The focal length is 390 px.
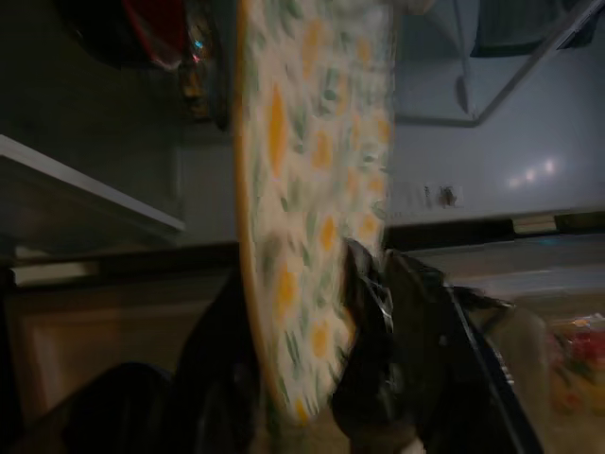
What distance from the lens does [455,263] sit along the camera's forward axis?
0.473 metres

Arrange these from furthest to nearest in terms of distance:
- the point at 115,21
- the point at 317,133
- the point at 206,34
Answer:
the point at 206,34
the point at 115,21
the point at 317,133

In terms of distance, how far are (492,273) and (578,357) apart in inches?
4.72

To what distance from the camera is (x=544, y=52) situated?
14.95 inches

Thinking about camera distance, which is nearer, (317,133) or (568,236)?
(317,133)

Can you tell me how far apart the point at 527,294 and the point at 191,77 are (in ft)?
1.526

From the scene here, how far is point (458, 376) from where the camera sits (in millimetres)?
67

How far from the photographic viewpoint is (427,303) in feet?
0.261

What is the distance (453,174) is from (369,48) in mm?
363

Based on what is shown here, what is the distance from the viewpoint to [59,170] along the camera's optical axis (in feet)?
0.906

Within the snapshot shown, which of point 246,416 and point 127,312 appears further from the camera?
point 127,312

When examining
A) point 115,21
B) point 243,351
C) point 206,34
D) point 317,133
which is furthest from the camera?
point 206,34

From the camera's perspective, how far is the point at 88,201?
328 millimetres

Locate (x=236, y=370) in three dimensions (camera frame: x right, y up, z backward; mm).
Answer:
(-12, -25, -66)

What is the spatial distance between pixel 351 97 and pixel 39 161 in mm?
223

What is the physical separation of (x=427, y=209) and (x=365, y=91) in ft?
1.126

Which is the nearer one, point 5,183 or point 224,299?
point 224,299

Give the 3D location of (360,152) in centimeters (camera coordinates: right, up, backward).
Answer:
(2.5, 3.3, -17.9)

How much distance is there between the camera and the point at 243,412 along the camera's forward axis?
68mm

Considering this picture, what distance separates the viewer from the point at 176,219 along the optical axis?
0.478 meters

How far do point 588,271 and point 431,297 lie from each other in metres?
0.498

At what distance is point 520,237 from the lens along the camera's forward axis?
483mm

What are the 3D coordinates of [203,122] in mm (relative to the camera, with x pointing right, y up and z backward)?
(-138, 136, -518)
